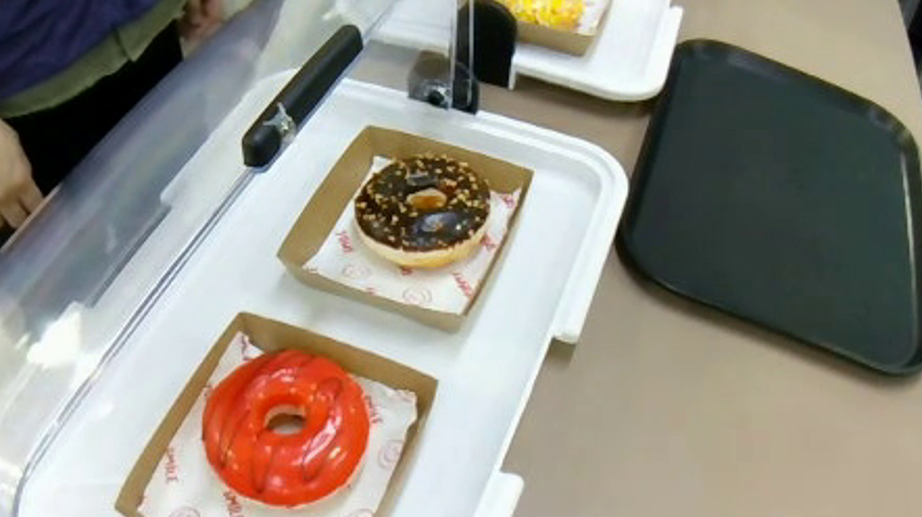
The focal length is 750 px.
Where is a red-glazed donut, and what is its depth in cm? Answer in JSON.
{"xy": [278, 470], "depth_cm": 39.0}
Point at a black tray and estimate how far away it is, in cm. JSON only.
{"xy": [774, 213], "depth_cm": 53.5}
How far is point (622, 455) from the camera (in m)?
0.430
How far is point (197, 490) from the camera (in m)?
0.413
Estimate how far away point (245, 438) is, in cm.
39.6
